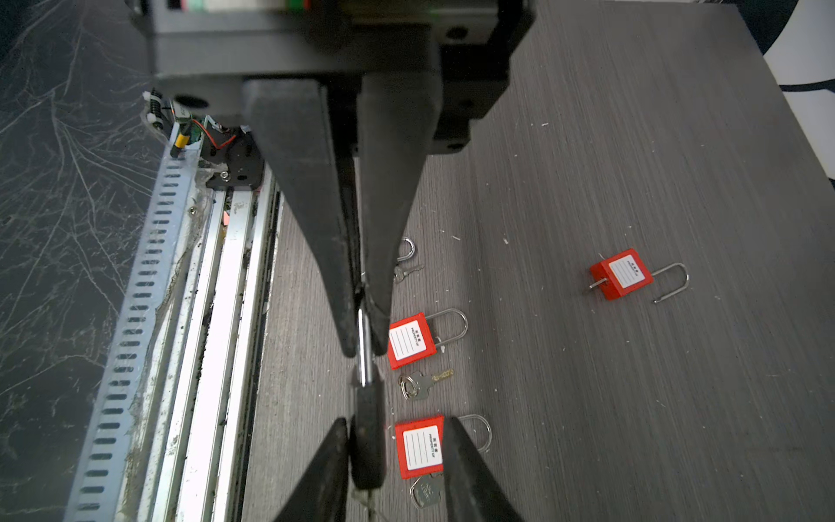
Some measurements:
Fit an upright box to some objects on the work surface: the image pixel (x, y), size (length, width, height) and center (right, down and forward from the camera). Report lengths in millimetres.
1. red padlock: [619, 276]; [114, 48, 22]; [246, 19, 335] mm

